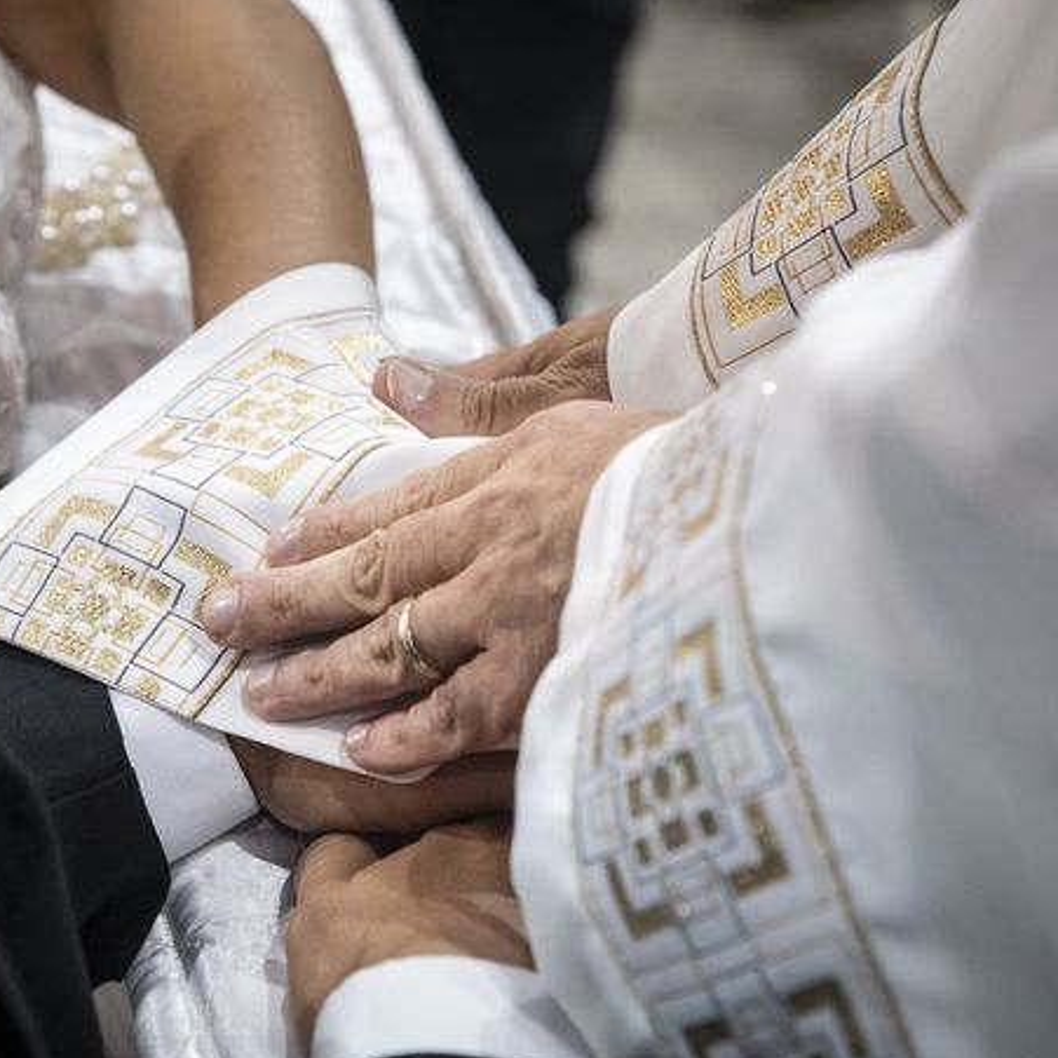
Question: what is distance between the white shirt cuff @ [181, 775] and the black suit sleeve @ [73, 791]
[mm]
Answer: They're about 50 millimetres apart.

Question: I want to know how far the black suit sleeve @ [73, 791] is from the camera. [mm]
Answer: Roughly 1048 millimetres from the viewpoint.

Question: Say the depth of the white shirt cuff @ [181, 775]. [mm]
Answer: I'd estimate 1069 millimetres.

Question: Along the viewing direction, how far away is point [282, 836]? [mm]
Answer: Around 1104 millimetres.

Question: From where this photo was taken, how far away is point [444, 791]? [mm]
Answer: Roughly 1023 millimetres from the viewpoint.

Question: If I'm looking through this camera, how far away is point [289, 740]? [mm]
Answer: 1035 millimetres.

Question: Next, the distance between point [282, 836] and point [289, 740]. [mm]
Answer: Approximately 85 millimetres.

